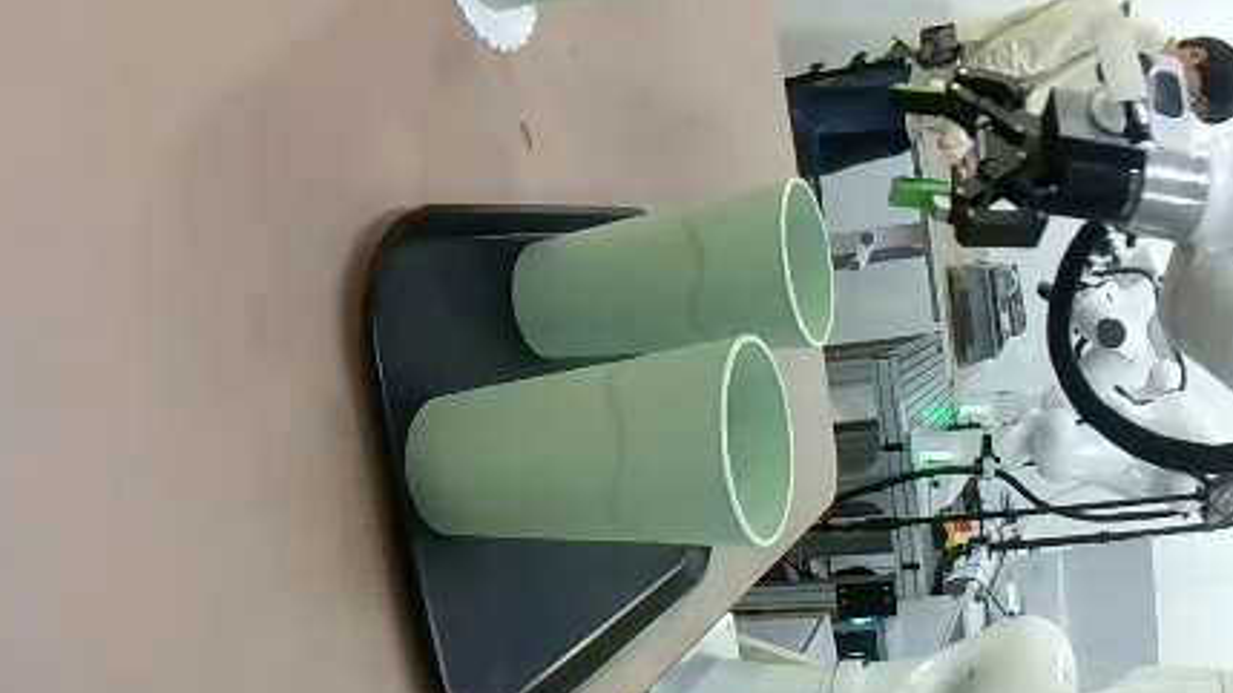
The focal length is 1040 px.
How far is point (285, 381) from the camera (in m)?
0.38
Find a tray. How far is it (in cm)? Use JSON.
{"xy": [515, 616], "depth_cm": 54.2}
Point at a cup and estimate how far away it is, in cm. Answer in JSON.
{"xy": [650, 450], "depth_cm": 38.7}
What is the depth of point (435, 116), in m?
0.51
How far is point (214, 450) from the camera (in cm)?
34.4
